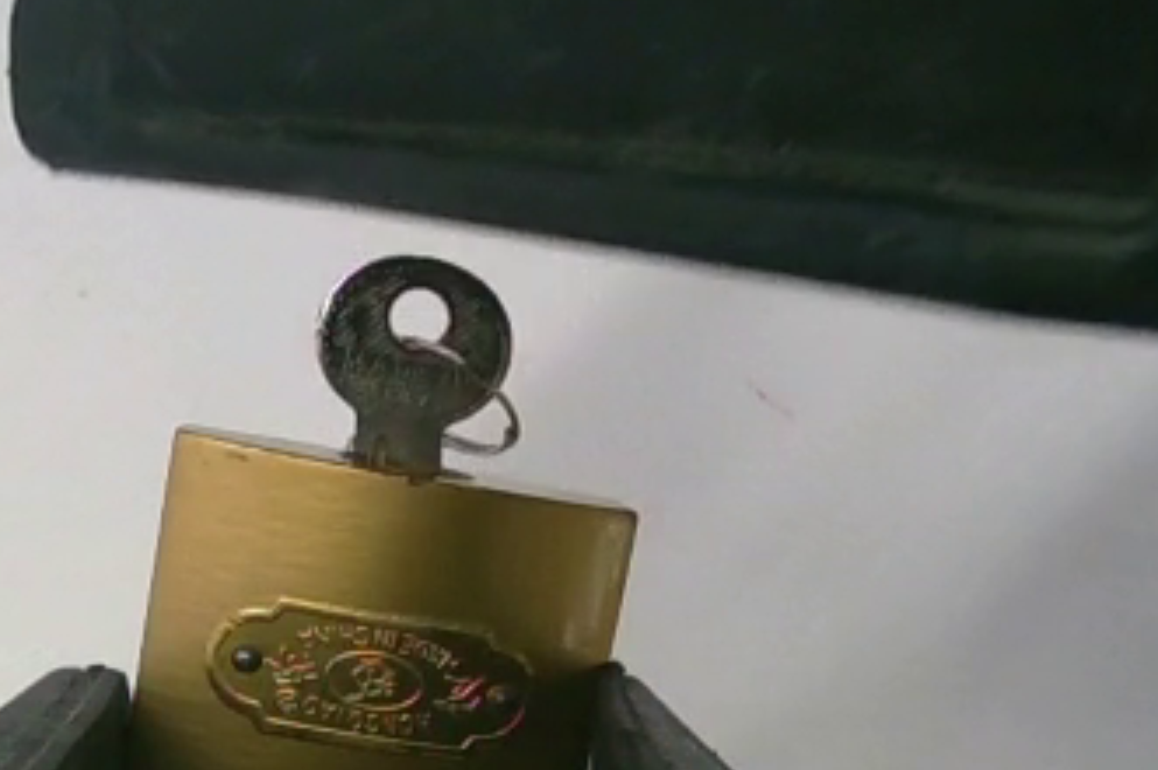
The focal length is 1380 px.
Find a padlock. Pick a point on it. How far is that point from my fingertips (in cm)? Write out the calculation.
Where the fingertips would meet: pixel (357, 694), depth ≈ 15.0 cm
Padlock: pixel (379, 628), depth ≈ 13.4 cm
Forward = object depth - fingertip depth = 13.4 - 15.0 = -1.6 cm
Right of the fingertips ≈ 0.3 cm
Down from the fingertips ≈ -0.8 cm
Distance = √(forward² + right² + down²) = √((-1.6)² + 0.3² + (-0.8)²) = 1.8 cm
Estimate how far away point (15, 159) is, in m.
0.424
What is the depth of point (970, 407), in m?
0.344
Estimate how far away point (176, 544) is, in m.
0.135
